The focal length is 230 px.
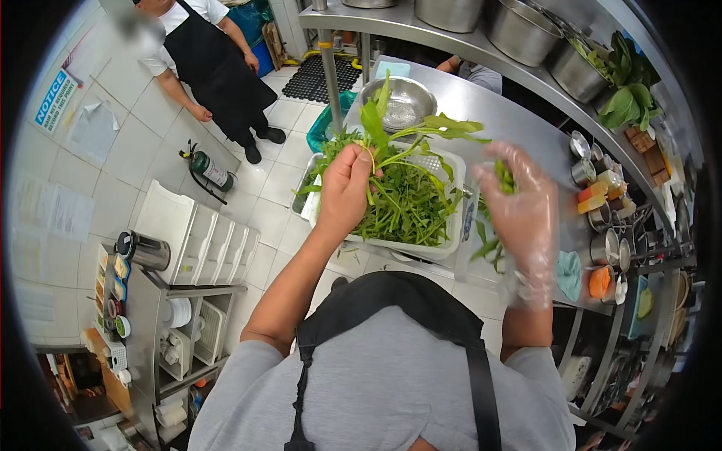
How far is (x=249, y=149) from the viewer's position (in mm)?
1584

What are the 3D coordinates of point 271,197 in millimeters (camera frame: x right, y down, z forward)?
(-623, -166, 1561)

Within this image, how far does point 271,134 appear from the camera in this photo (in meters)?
1.574

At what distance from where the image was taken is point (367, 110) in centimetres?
26.0

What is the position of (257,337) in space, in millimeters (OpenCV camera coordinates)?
(-169, 193, 319)

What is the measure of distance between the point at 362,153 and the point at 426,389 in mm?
291

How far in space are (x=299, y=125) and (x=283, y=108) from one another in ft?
0.906

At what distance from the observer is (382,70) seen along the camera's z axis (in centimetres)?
78.4

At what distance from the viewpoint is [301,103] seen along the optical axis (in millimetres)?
1683

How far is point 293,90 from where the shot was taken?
174.2cm

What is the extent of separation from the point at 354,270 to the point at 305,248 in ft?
3.711

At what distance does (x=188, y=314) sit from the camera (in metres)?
0.841

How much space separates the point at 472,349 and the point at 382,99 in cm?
32.6

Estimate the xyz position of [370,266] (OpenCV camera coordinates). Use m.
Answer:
(0.067, 0.289, 1.436)

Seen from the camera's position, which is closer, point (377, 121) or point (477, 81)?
point (377, 121)

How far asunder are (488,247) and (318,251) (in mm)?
254

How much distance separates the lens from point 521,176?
0.185 m

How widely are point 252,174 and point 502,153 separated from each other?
5.588 ft

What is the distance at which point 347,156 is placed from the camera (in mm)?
307
